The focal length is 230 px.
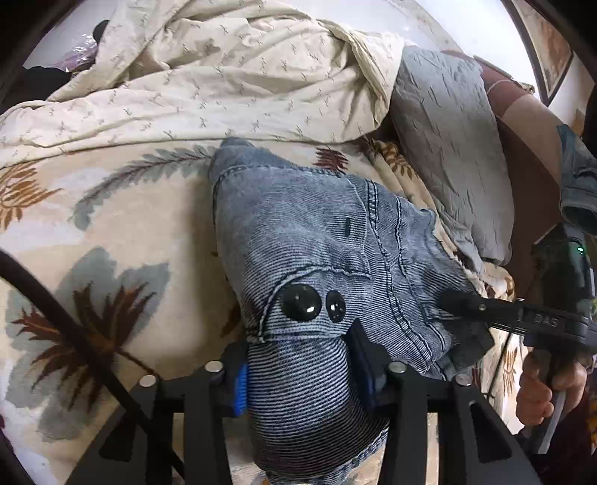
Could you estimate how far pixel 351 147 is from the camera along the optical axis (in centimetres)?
42.4

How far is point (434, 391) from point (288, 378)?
5.3 cm

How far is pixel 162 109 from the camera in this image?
21.8cm

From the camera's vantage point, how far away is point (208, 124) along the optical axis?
243 mm

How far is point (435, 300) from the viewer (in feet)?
0.55

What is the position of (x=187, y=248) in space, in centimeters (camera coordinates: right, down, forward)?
(-8.7, -1.0, 15.9)

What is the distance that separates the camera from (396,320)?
5.07 inches

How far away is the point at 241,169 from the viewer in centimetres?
13.2

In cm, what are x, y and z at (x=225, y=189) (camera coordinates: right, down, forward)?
(-4.5, -4.3, 12.6)

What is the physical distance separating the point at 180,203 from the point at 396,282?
0.611 ft

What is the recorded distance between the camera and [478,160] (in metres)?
0.39

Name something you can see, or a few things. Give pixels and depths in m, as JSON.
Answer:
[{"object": "grey pillow", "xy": [447, 149], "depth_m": 0.373}, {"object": "crumpled beige duvet", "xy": [224, 74], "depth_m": 0.258}]

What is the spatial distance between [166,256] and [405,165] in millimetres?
462

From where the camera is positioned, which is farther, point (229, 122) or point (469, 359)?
point (229, 122)

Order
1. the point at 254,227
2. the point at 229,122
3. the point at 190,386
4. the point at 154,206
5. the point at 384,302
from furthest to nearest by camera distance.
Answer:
the point at 229,122 > the point at 154,206 > the point at 384,302 > the point at 254,227 > the point at 190,386

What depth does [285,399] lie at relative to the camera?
0.233 feet

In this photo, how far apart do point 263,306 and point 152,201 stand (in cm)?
15.8

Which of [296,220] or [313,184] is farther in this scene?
[313,184]
